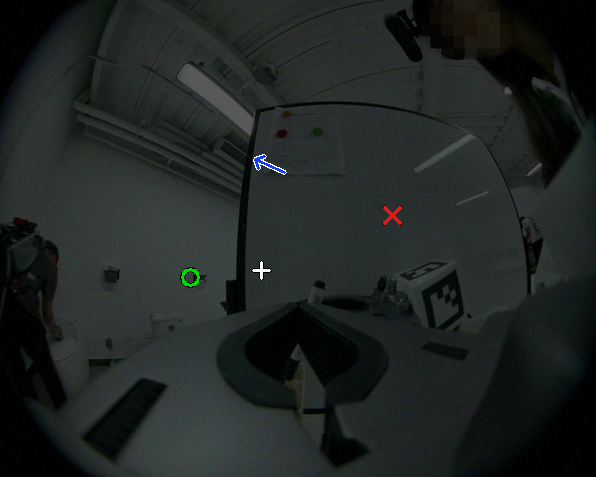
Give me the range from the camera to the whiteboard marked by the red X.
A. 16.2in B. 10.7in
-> B.
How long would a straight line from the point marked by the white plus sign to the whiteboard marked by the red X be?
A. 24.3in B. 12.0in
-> B.
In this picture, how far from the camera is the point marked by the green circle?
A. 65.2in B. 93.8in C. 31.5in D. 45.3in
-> A.
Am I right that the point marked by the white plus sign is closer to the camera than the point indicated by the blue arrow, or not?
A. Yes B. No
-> A.
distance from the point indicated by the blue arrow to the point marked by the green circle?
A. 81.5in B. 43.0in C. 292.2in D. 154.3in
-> A.
